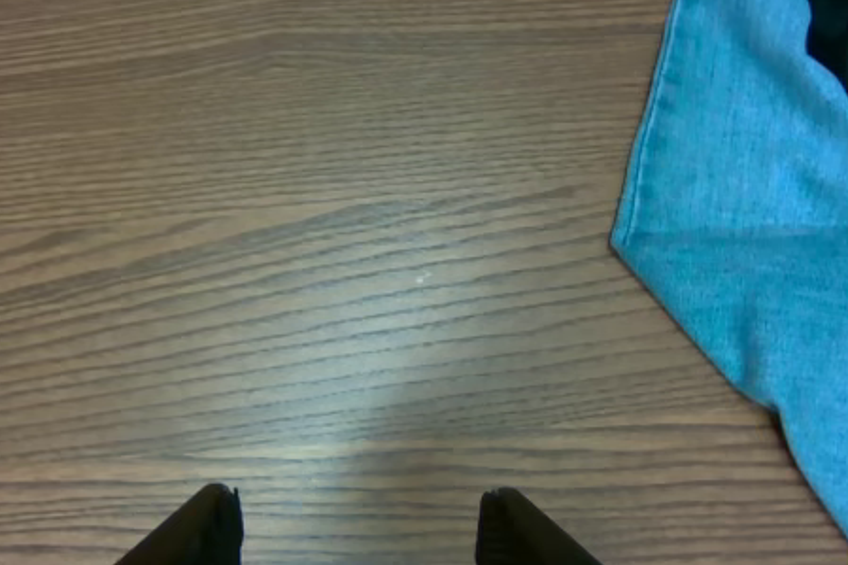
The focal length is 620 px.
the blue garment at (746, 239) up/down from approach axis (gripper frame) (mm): down 28
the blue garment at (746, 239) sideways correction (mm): right 189
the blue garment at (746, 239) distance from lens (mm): 297
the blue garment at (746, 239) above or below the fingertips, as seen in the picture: above
